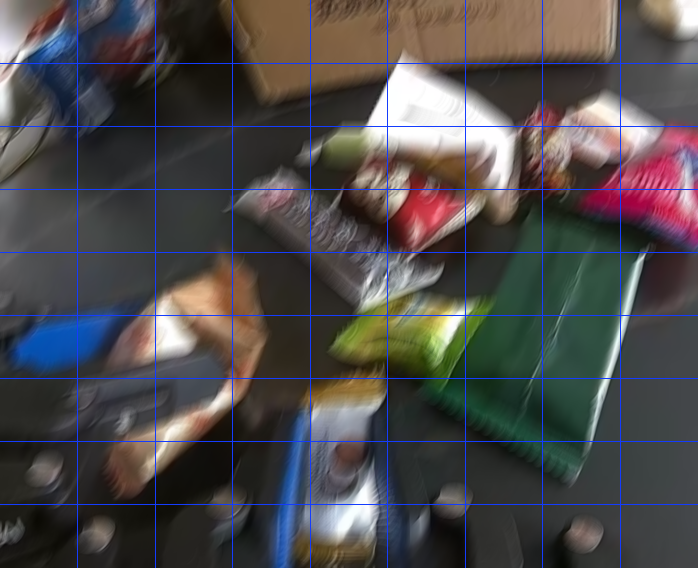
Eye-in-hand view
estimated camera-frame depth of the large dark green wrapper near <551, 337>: 0.120 meters
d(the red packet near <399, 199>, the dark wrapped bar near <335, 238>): 0.028 meters
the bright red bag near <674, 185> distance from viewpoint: 0.122 meters
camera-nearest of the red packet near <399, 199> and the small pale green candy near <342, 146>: the red packet
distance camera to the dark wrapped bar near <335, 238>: 0.157 meters
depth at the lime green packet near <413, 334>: 0.129 meters
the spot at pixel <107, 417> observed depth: 0.093 meters
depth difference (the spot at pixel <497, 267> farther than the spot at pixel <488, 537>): 0.086 meters
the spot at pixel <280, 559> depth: 0.065 meters
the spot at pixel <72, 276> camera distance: 0.220 meters
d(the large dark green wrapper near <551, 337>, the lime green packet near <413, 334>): 0.042 meters
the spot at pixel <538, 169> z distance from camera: 0.157 meters
